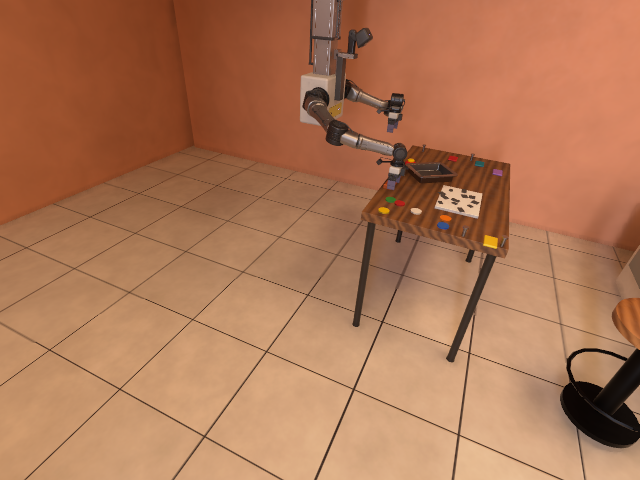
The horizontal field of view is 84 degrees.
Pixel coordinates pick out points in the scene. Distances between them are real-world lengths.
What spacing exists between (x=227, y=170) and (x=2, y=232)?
2.144 m

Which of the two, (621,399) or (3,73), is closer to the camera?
(621,399)

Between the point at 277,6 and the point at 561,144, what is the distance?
291.7cm

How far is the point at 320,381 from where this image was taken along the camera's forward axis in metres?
1.958

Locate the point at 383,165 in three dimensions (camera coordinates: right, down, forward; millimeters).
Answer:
(682, -800, 3829)

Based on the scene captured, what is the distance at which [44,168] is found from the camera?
127.34 inches

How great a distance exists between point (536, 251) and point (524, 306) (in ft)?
2.750

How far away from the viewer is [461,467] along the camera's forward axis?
162.9 cm

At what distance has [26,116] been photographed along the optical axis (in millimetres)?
2996

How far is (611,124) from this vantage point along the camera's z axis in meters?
2.853

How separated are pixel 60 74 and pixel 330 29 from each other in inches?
104.05

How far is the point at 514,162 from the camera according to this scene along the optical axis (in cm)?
328.1

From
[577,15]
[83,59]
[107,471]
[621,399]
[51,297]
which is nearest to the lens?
[107,471]

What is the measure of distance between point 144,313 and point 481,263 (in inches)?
101.26

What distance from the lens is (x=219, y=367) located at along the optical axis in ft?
6.554

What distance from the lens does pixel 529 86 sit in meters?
2.955

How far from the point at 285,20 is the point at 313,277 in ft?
8.532

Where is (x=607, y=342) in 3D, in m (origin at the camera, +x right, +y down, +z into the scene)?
(1.860, 0.663, 2.306)

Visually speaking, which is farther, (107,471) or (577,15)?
(577,15)

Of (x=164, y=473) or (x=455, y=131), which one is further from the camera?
(x=455, y=131)

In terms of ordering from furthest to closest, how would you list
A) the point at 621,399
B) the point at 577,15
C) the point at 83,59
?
the point at 83,59 > the point at 577,15 > the point at 621,399

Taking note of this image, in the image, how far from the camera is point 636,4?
8.118 ft

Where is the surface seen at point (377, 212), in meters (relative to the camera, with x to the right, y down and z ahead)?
(0.295, -0.141, 1.827)
